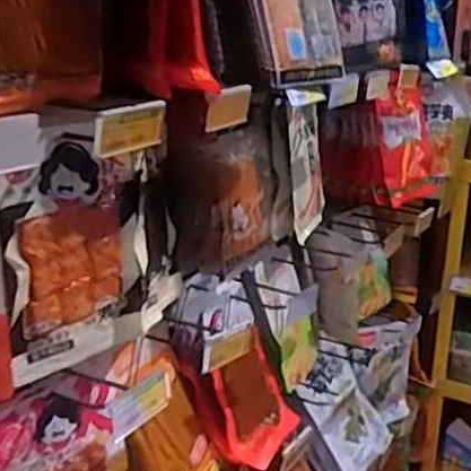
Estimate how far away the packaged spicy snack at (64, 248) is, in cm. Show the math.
Edges: (73, 111), (73, 366)
Real size ≈ 26.8 cm
Size in the image = 366 − 111 = 255 px
Focal length ≈ 690 px
Distance = focal length × real size / size in the image = 690 × 26.8 / 255 = 72.5 cm
